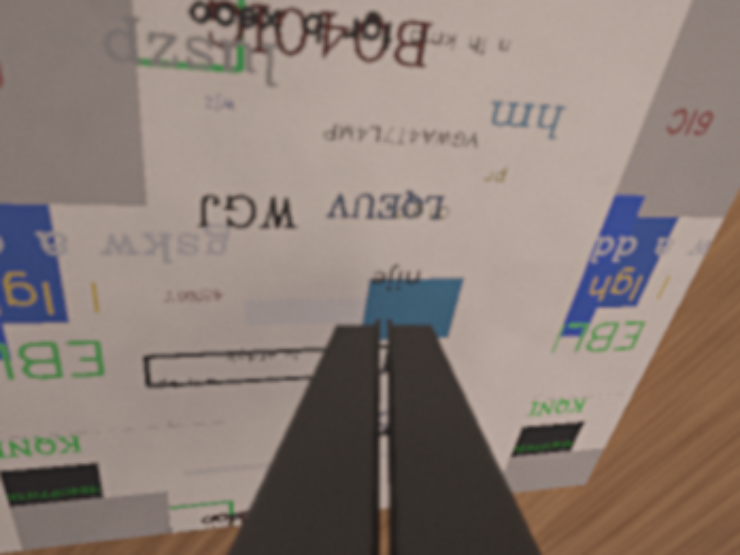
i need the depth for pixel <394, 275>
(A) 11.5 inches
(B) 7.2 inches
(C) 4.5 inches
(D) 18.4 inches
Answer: C
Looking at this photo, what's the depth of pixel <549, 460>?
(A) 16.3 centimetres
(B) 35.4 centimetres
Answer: A
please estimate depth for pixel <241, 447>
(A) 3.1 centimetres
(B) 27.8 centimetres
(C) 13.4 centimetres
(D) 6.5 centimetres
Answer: C
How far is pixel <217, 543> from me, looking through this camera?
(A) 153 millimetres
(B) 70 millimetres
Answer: A
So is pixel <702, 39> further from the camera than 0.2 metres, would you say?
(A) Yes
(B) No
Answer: B
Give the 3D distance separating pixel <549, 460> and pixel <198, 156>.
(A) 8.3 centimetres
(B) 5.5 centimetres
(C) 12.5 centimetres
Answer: C
